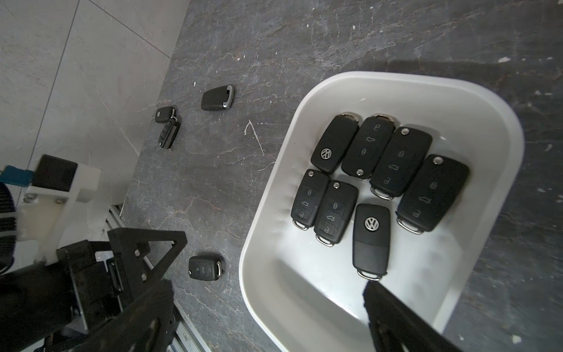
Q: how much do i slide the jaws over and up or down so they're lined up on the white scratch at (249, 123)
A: About 39 mm to the left and 13 mm up.
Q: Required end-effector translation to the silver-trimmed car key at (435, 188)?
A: Move 143 mm to the right, 2 mm up and 88 mm forward.
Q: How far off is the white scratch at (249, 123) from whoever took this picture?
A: Roughly 332 mm from the viewpoint.
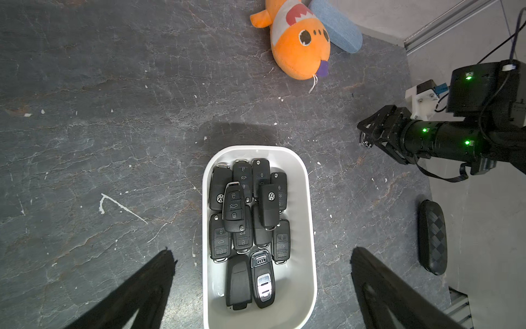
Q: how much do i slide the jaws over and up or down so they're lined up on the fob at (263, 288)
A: About 2 mm to the right and 220 mm down.
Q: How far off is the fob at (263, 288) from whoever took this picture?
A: Roughly 294 mm from the viewpoint.
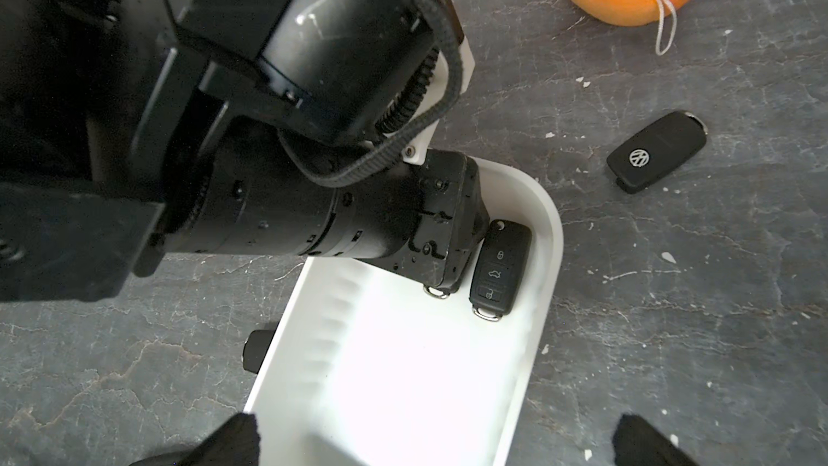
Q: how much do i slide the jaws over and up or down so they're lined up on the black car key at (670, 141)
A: About 160 mm to the right and 19 mm up.
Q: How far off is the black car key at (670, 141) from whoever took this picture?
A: Roughly 259 mm from the viewpoint.
